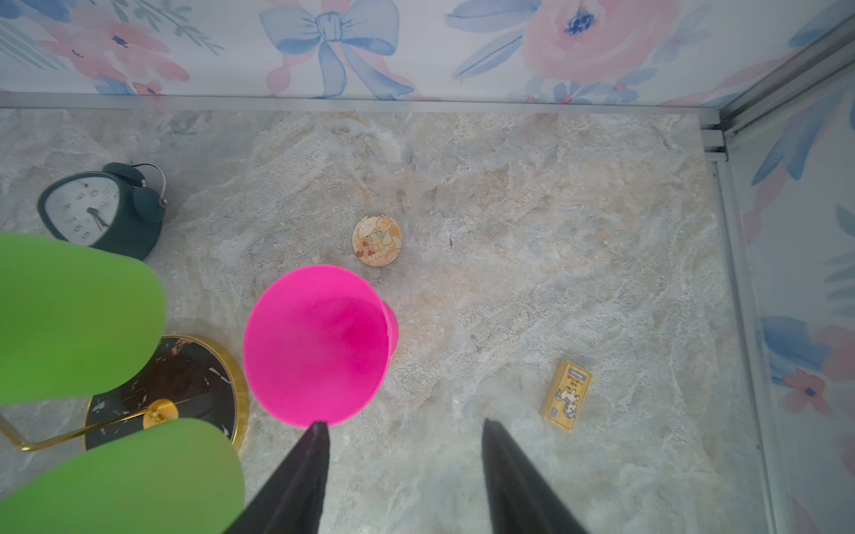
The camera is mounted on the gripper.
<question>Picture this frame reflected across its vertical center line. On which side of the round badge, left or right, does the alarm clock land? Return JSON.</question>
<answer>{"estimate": "right"}</answer>
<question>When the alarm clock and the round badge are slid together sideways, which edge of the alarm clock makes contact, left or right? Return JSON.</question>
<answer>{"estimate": "right"}</answer>
